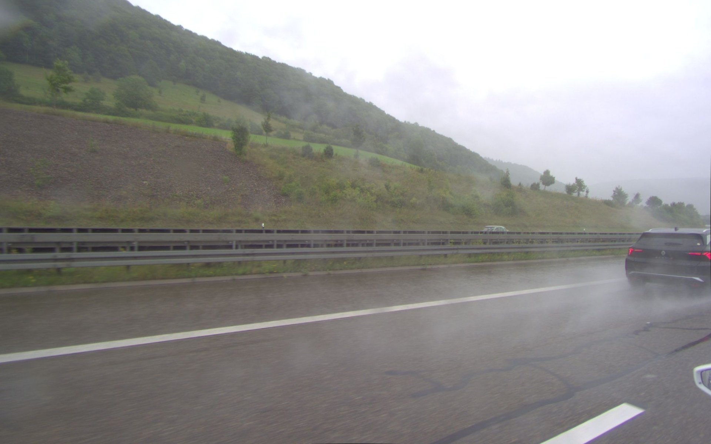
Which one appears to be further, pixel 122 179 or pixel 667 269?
pixel 122 179

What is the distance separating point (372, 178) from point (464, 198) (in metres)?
13.2

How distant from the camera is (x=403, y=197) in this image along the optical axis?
46433 millimetres

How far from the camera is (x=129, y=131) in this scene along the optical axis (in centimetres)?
4315

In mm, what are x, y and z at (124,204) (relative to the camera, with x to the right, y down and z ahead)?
(-18488, -1578, 28915)

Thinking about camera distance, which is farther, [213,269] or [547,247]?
[547,247]

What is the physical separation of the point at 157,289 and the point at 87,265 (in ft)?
5.26

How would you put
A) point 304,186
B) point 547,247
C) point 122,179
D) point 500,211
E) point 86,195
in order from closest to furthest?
1. point 547,247
2. point 86,195
3. point 122,179
4. point 304,186
5. point 500,211

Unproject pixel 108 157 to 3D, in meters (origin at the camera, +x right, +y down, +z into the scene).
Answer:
(-24.49, -6.35, 35.80)

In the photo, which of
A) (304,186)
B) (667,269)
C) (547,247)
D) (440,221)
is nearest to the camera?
(667,269)

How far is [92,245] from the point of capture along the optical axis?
9819 mm

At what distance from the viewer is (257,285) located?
33.5 feet

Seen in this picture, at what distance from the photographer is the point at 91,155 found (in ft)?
115

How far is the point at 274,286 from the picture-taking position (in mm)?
10483

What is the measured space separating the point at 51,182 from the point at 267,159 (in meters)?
22.4

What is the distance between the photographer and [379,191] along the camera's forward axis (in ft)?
143

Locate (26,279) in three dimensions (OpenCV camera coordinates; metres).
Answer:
(-7.08, 1.12, 7.77)

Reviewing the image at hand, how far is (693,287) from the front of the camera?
7.05m

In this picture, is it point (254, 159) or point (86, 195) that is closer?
point (86, 195)

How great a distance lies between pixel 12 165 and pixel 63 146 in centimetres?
571

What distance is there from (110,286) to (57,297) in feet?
3.31

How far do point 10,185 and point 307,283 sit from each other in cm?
2995

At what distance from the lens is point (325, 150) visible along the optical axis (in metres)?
55.1
